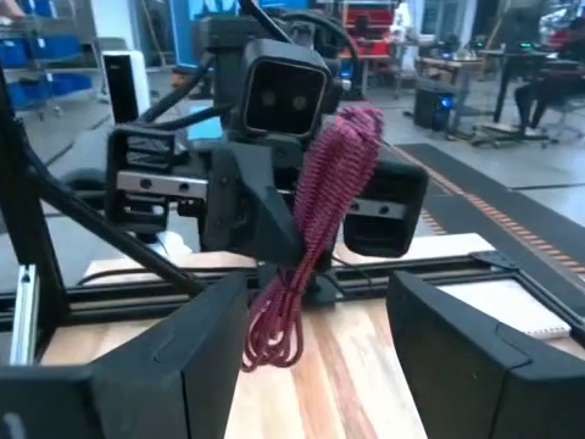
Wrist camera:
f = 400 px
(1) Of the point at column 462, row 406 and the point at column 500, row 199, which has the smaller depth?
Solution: The point at column 462, row 406
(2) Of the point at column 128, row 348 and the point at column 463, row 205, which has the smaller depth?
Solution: The point at column 128, row 348
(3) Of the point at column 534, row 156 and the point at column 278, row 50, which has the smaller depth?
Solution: The point at column 278, row 50
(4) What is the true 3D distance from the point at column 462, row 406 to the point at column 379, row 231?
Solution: 189 mm
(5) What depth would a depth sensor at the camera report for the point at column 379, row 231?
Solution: 261 mm
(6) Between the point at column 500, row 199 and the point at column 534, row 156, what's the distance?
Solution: 1405 mm
